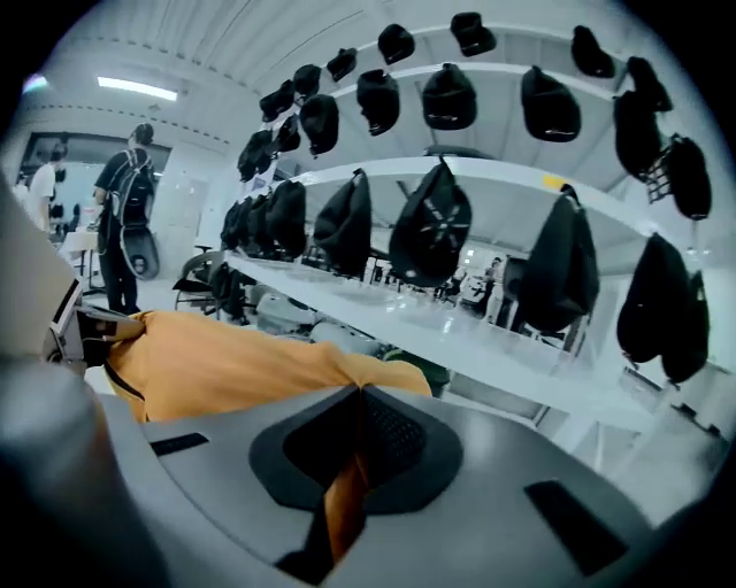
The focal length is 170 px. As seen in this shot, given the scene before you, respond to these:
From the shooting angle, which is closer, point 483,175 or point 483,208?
point 483,175

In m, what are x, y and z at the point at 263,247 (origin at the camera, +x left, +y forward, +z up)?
(0.404, 0.628, 0.210)

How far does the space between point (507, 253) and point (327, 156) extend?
1212 millimetres

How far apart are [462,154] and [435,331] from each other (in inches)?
22.74

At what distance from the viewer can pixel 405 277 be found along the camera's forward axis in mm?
326

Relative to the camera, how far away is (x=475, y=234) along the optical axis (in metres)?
0.707

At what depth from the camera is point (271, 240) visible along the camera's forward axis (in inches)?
24.36

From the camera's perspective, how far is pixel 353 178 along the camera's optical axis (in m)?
0.384

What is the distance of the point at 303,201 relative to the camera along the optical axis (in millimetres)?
482

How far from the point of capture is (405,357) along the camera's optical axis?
67.6cm

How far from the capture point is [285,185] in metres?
0.442

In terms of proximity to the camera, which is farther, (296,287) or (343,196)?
(296,287)

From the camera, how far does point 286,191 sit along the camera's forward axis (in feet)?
1.455

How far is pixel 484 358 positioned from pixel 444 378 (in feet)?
1.303

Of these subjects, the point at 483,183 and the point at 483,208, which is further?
the point at 483,208

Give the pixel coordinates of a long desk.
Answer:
[483, 345]

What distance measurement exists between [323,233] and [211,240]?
367.7 cm

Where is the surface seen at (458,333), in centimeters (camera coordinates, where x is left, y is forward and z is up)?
(-24.7, 41.8, -9.1)
